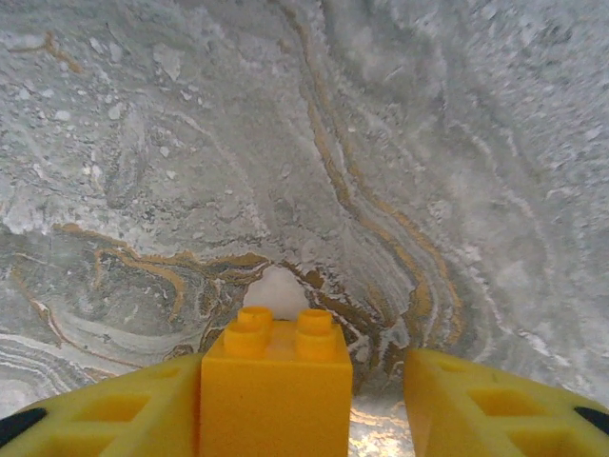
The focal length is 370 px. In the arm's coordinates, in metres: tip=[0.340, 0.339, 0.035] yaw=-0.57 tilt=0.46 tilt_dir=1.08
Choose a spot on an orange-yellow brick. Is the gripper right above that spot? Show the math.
Orange-yellow brick: at (278, 376)
Going straight down, the gripper lands at: (309, 369)
Gap right in the image ≈ -0.006 m
Gap up in the image ≈ 0.007 m
Image right, in the arm's axes = (cos(yaw), sin(yaw)) = (cos(-0.57), sin(-0.57)) = (0.842, -0.540)
Image up, in the arm's axes = (-sin(yaw), cos(yaw)) = (0.540, 0.842)
Move = gap right × image right + gap up × image up = -0.006 × (0.842, -0.540) + 0.007 × (0.540, 0.842) = (-0.001, 0.009) m
New position = tip + move = (0.340, 0.339) + (-0.001, 0.009) = (0.339, 0.348) m
Distance to move = √((-0.001)² + 0.009²) = 0.009 m
Lined up (within 0.02 m)? 0.009 < 0.02, so yes
